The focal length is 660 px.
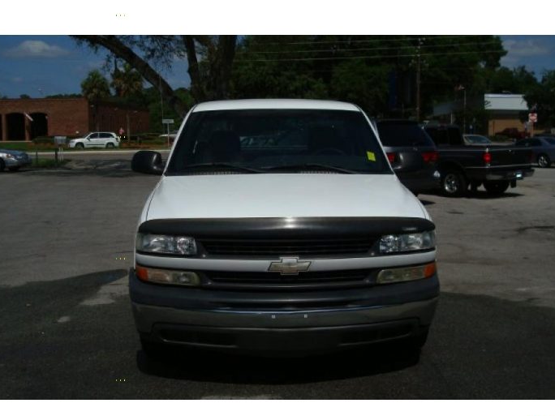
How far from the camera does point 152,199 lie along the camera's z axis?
4.56 meters

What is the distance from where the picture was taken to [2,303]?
21.4ft

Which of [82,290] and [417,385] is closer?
[417,385]

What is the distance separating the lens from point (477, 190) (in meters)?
18.3

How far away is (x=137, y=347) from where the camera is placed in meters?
5.04

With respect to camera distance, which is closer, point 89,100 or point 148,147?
point 148,147

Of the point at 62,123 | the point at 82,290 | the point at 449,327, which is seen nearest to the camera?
the point at 449,327

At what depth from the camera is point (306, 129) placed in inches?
223

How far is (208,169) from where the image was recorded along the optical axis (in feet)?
16.8

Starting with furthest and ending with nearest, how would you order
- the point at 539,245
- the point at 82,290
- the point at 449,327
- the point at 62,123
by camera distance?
the point at 62,123, the point at 539,245, the point at 82,290, the point at 449,327

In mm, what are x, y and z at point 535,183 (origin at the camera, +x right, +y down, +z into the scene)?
(8061, -761, 20675)

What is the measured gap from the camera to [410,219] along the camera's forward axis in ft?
13.6

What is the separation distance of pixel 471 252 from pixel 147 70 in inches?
799

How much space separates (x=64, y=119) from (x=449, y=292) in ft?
203

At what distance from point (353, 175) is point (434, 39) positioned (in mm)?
55767

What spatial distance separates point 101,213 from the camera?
1382cm

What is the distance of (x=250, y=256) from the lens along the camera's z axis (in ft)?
12.9

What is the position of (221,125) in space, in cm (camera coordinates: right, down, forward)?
(-47, -70, 561)

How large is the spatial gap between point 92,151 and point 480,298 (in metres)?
47.9

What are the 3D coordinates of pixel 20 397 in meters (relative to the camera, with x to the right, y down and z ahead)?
(-1.61, 1.19, 4.13)

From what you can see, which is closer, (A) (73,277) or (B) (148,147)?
(A) (73,277)

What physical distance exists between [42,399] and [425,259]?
2.54 meters

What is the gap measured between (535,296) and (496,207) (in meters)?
8.29
